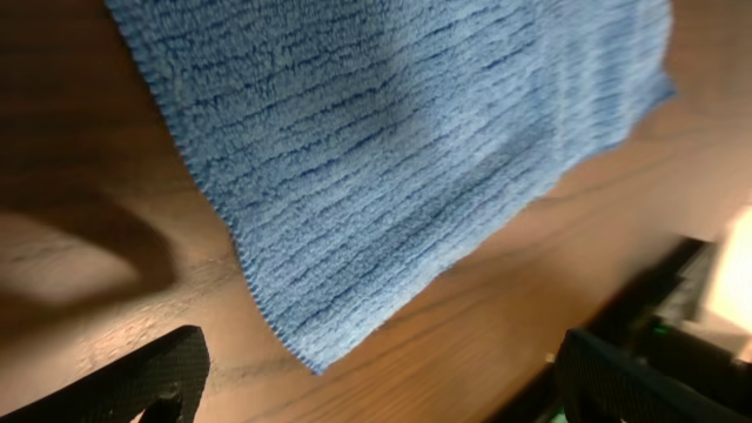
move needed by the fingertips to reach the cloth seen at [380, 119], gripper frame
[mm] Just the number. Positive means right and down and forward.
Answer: 1, -42, 65
